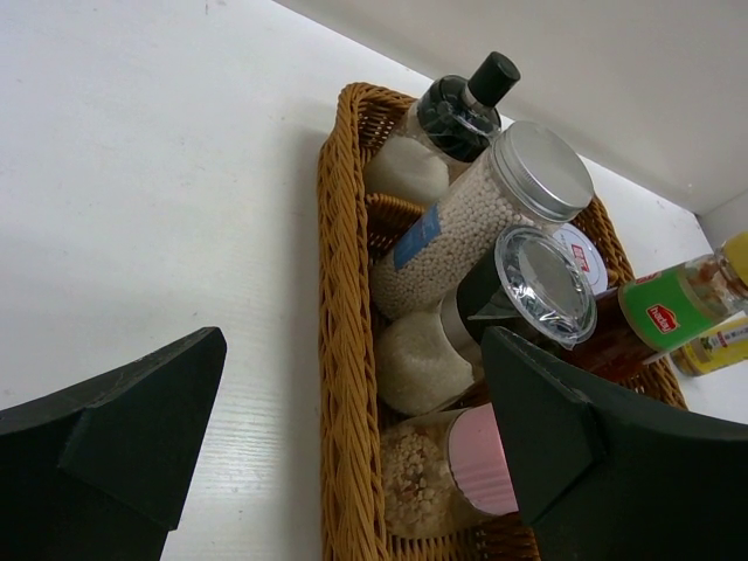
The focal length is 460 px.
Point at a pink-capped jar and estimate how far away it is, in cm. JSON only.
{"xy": [468, 462], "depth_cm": 19.6}
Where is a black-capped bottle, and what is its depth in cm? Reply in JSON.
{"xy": [462, 105], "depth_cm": 29.2}
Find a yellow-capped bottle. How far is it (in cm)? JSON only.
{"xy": [672, 310], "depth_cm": 22.2}
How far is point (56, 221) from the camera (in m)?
0.257
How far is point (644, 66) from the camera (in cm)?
57.0
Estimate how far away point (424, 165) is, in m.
0.317
